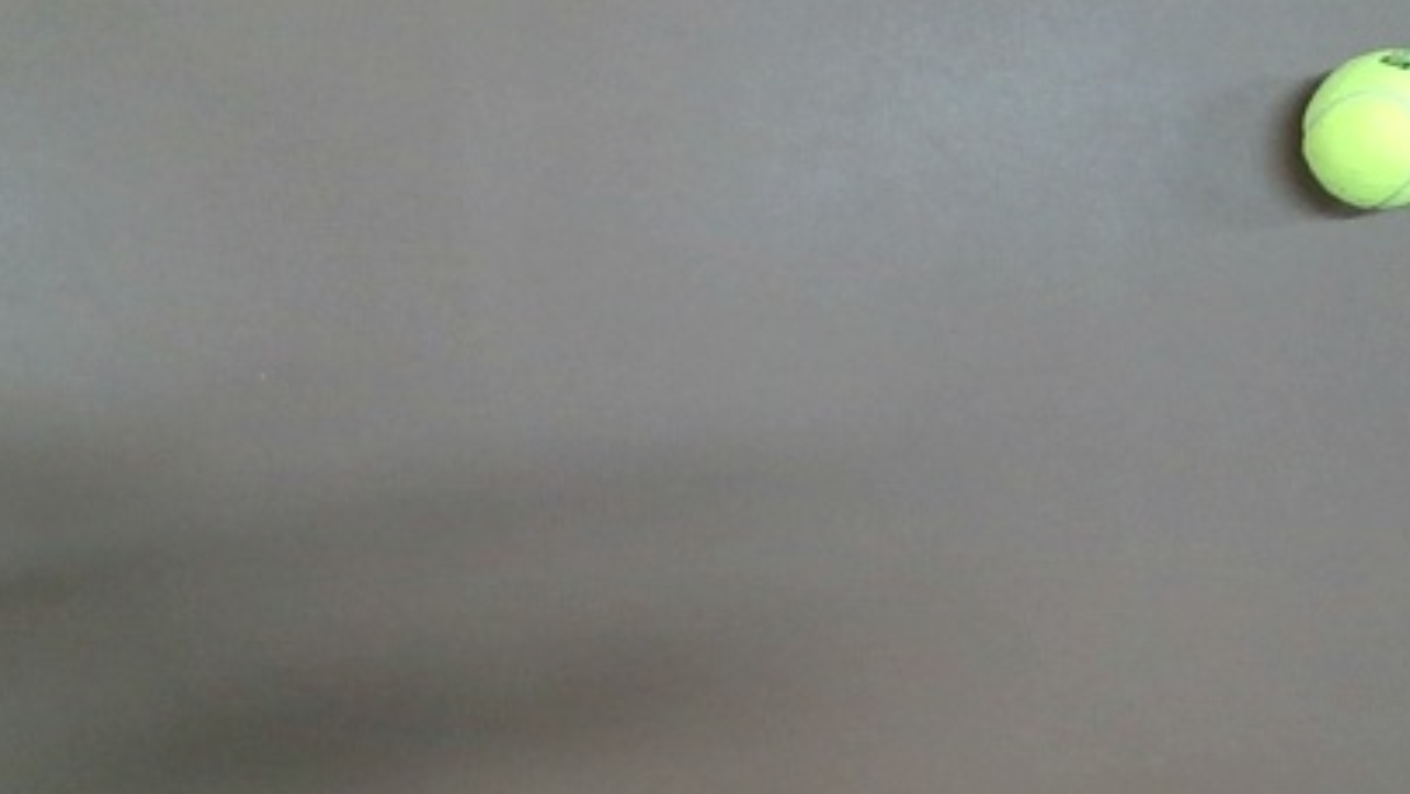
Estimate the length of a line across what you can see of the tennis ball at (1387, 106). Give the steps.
True span ≈ 6.6 cm
Opposite edges: (1387, 50), (1387, 207)
Apparent span = 207 − 50 = 157 px
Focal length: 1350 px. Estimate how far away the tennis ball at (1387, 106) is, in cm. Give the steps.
Depth = focal length × true span / apparent span = 1350 × 6.6 / 157 = 56.8 cm
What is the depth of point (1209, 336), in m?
0.632
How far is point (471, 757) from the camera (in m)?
0.672
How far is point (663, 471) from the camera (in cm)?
64.8
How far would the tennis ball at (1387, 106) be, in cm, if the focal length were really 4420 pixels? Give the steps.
Depth = focal length × true span / apparent span = 4420 × 6.6 / 157 = 185.8 cm
